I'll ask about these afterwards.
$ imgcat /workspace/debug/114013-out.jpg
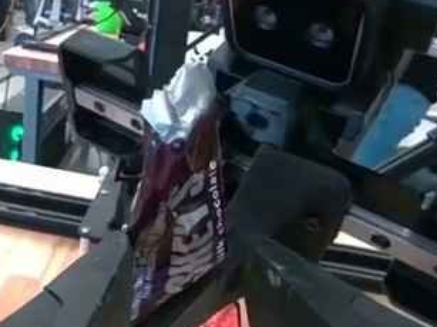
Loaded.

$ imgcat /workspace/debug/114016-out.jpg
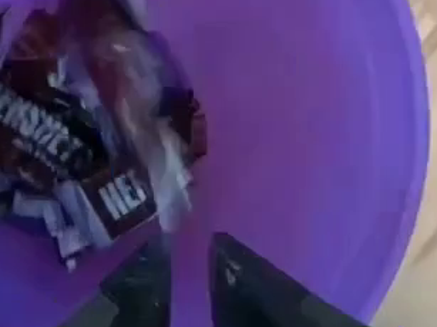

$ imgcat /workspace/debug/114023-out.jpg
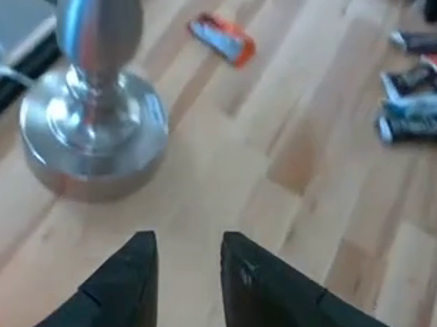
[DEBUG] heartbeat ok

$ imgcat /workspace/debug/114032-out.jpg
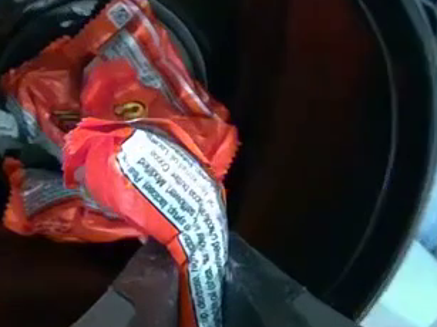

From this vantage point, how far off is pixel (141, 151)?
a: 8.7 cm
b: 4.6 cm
a
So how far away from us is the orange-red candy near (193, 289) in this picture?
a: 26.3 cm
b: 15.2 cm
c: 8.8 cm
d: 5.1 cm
c
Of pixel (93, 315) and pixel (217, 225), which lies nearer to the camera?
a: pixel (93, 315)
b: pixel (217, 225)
a
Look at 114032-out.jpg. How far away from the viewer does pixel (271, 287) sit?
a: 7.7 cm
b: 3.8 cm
a
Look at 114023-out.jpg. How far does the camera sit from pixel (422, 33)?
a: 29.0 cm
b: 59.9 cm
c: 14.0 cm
b
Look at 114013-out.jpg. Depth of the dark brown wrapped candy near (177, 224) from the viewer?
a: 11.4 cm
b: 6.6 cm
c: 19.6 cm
a
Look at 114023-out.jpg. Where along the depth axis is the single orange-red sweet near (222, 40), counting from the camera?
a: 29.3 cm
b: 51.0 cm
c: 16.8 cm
b
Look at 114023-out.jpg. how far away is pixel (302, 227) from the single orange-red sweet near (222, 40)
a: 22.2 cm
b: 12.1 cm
a
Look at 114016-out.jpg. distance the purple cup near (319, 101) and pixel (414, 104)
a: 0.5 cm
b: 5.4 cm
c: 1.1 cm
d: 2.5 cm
d
